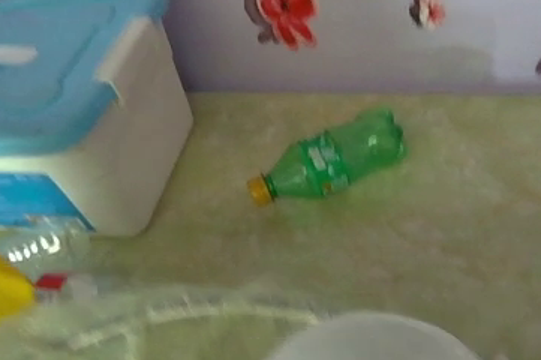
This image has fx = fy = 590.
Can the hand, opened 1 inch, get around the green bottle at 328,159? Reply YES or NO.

NO

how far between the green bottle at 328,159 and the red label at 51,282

11.0 inches

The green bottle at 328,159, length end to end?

6.4 inches

